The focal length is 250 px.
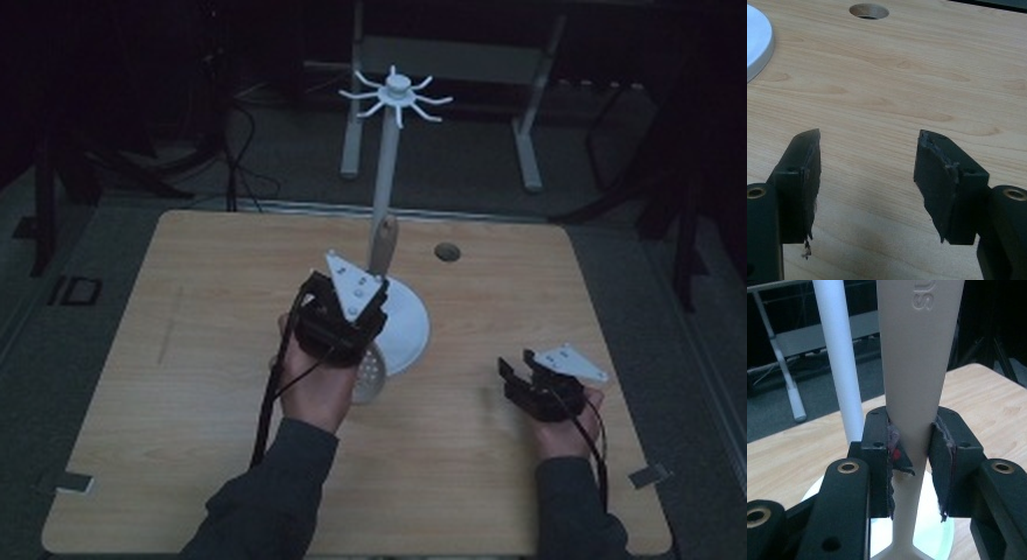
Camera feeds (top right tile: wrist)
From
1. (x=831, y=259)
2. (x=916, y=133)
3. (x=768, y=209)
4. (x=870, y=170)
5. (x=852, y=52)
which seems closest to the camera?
(x=768, y=209)

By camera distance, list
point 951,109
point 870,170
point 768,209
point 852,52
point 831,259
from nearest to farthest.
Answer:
1. point 768,209
2. point 831,259
3. point 870,170
4. point 951,109
5. point 852,52

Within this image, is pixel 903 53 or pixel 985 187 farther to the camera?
pixel 903 53

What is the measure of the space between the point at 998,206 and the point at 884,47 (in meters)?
0.217

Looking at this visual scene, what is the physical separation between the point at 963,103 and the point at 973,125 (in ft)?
0.081

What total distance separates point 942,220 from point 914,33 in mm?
245

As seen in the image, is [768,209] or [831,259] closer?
[768,209]

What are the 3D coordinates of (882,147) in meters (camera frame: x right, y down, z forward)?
(-0.003, 0.005, 0.168)

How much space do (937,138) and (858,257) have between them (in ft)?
0.223

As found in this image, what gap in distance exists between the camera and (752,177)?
0.135 meters

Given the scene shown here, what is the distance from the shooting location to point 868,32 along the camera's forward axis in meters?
0.272

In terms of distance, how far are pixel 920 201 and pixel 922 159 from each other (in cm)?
5.4

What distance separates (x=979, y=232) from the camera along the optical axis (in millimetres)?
81

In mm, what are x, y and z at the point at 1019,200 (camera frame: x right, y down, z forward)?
(34, 16, 74)

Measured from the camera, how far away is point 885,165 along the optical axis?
0.159m

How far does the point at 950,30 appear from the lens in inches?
11.82

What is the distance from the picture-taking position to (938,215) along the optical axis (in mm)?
88

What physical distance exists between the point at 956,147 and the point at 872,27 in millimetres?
230

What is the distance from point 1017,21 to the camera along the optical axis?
34.2 centimetres

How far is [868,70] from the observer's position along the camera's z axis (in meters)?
0.224

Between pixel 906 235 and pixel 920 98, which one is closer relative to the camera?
pixel 906 235

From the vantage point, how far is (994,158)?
0.179 m

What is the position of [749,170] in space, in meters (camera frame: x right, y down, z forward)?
(-0.080, 0.018, 0.137)
